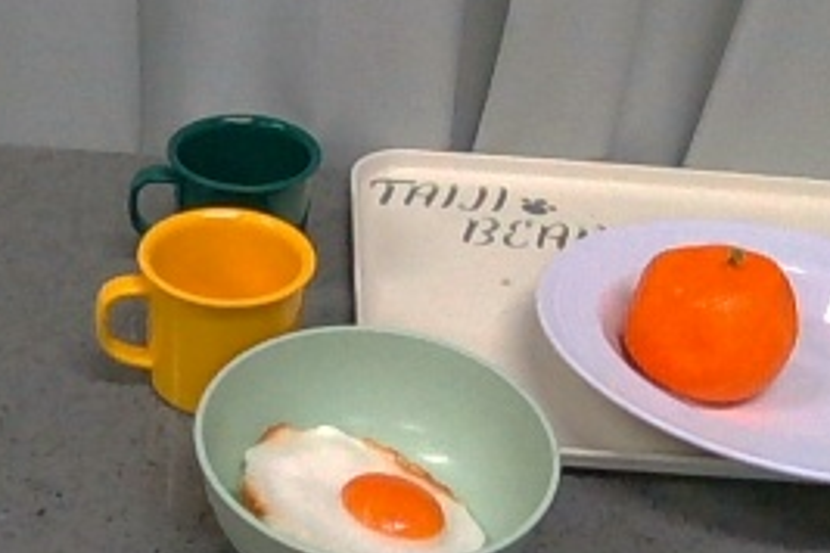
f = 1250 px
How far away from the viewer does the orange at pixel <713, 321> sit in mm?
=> The distance between the lens and the orange at pixel <713, 321> is 536 mm.
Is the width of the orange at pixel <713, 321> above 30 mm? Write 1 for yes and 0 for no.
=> 1
